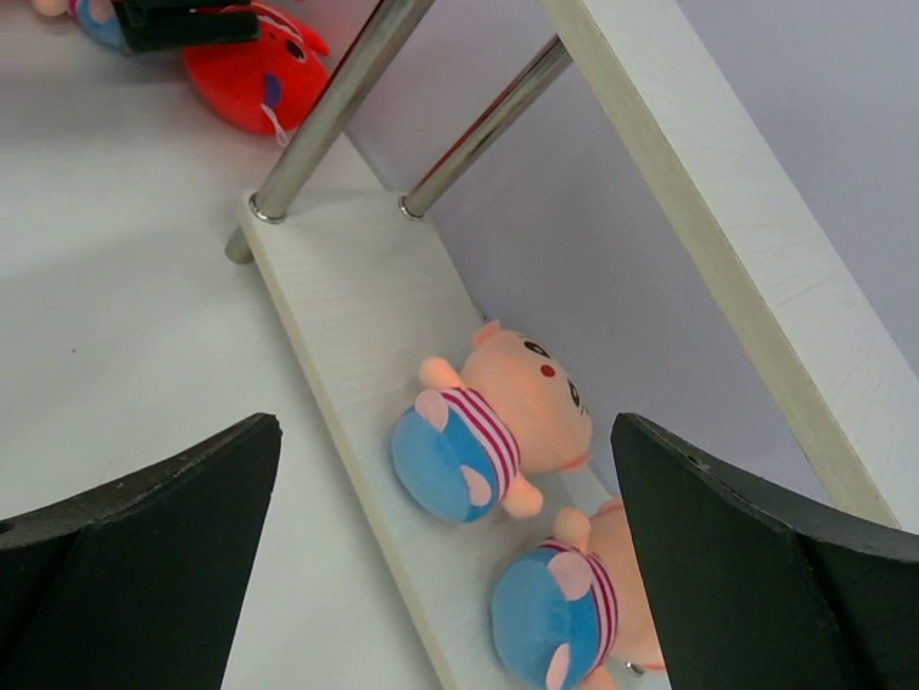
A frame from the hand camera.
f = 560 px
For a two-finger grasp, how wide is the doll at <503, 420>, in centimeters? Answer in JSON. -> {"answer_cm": 14.6}
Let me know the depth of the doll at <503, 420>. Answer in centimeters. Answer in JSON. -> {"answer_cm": 40.6}
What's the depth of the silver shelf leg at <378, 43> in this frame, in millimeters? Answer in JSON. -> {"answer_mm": 330}
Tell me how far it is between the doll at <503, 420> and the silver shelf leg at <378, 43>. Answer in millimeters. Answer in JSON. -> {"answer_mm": 256}
